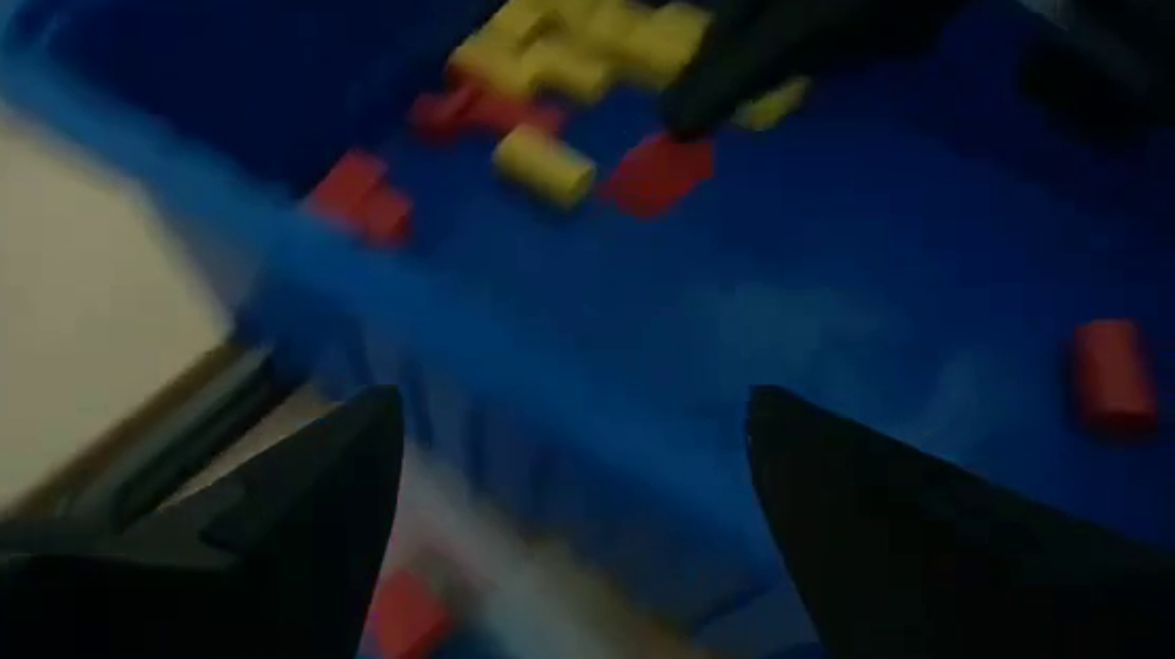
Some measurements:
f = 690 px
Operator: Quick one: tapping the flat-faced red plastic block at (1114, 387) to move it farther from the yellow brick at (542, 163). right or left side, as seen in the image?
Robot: left
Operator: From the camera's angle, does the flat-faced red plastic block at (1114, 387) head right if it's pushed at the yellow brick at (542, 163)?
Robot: no
